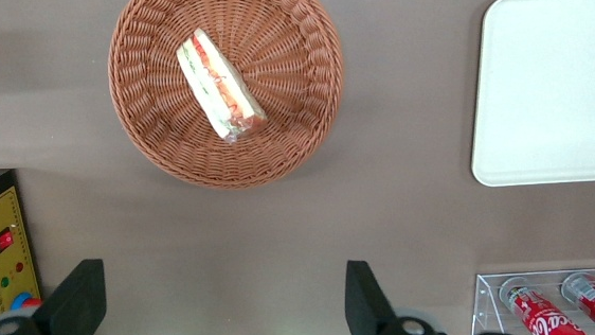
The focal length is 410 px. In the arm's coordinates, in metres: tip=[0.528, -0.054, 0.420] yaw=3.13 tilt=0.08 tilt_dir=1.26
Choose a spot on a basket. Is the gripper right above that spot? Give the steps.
Basket: at (145, 45)
Spot straight below the gripper: (253, 116)
Gap right in the picture ≈ -0.144 m
Gap up in the picture ≈ 0.074 m
Picture right, in the arm's axes = (cos(yaw), sin(yaw)) = (cos(3.13), sin(3.13)) = (-1.000, 0.012)
Picture up, in the arm's axes = (-sin(yaw), cos(yaw)) = (-0.012, -1.000)
Move = gap right × picture right + gap up × picture up = -0.144 × (-1.000, 0.012) + 0.074 × (-0.012, -1.000) = (0.143, -0.076) m
Target = tip + move = (0.528, -0.054) + (0.143, -0.076) = (0.671, -0.130) m
Length of the move = √(0.143² + (-0.076)²) = 0.162 m
Lined up (within 0.02 m)? 0.162 ≥ 0.02, so no
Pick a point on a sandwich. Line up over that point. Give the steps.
Sandwich: at (221, 86)
Spot straight below the gripper: (253, 116)
Gap right in the picture ≈ -0.037 m
Gap up in the picture ≈ 0.029 m
Picture right, in the arm's axes = (cos(yaw), sin(yaw)) = (cos(3.13), sin(3.13)) = (-1.000, 0.012)
Picture up, in the arm's axes = (-sin(yaw), cos(yaw)) = (-0.012, -1.000)
Move = gap right × picture right + gap up × picture up = -0.037 × (-1.000, 0.012) + 0.029 × (-0.012, -1.000) = (0.037, -0.029) m
Target = tip + move = (0.528, -0.054) + (0.037, -0.029) = (0.565, -0.083) m
Length of the move = √(0.037² + (-0.029)²) = 0.047 m
Lined up to begin with (within 0.02 m)? 0.047 ≥ 0.02, so no
